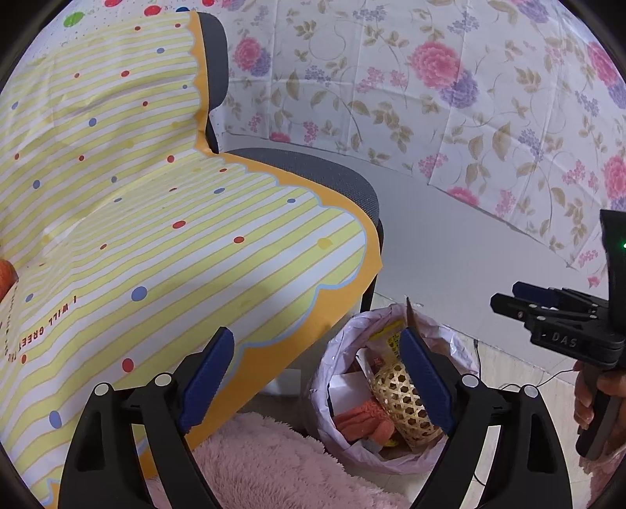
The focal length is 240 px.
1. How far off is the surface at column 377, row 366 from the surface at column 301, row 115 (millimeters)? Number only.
600
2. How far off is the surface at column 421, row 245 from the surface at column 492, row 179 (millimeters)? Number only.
259
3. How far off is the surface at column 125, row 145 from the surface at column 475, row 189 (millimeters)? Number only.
693
